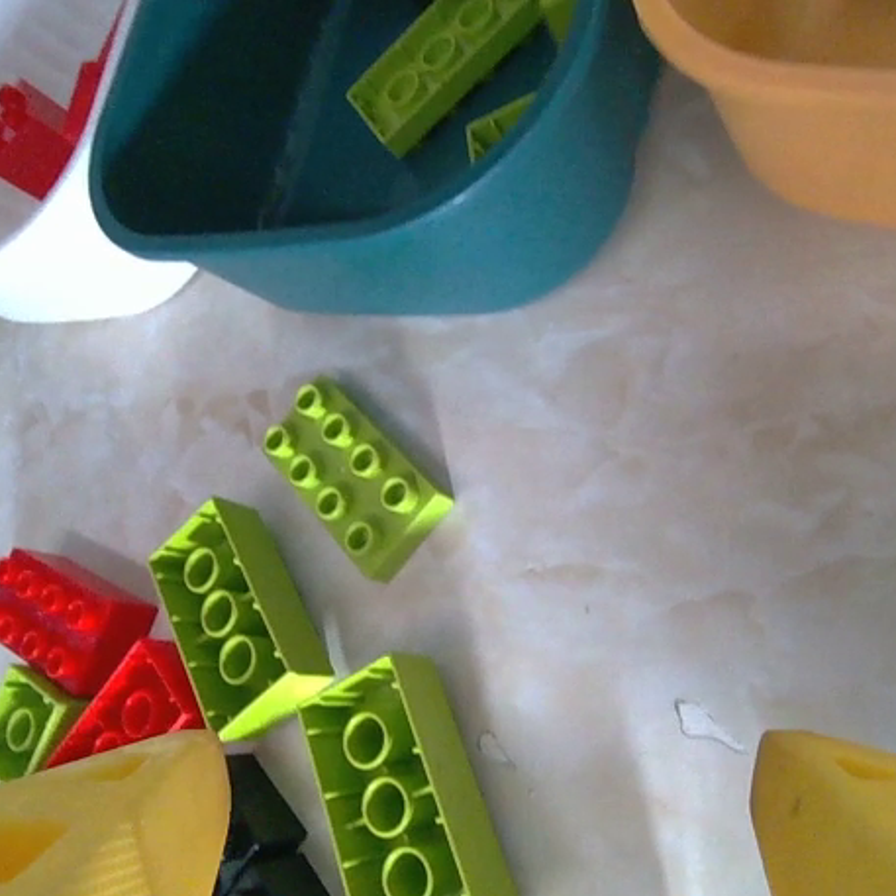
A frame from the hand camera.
Prompt: If a detector's box for the red lego @ (26,116) landed squarely on the upturned green lego @ (406,814), is the box displaced to the right or left of where it belongs?
Response: right

Prompt: If this photo were printed on thin paper, held up to a light and viewed from the back, on which side would the red lego @ (26,116) be: right or left?
Response: right

